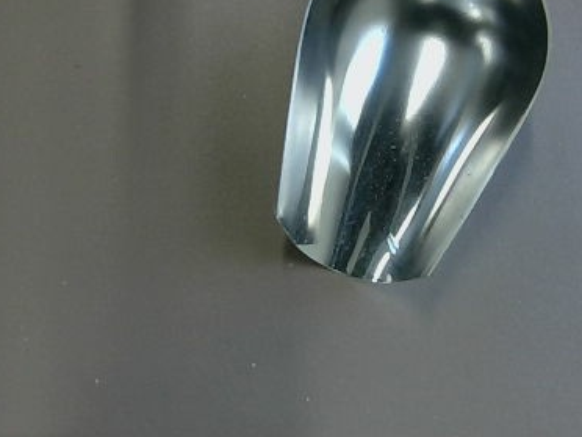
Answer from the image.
Guess how far point 32,281 is from the lens.
33 cm

Guess how far the metal scoop at 413,113 is from the lens.
30 cm

Guess how far point 385,237 is from the lens.
30 cm

Guess how far point 130,231 is from the lens.
33 cm

Guess how far point 531,41 is from the lens.
28 cm

Guess how far point 188,195 is from the lens.
33 cm

Distance of point 280,367 from the lens?
32 cm

Please report the distance between the lens and point 542,436.
31 cm

